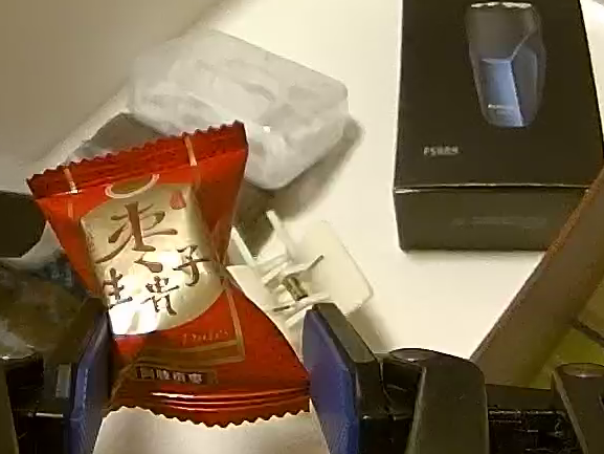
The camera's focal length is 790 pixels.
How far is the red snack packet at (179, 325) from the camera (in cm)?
14.6
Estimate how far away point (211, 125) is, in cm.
32.5
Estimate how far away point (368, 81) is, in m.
0.36
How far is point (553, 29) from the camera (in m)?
0.29
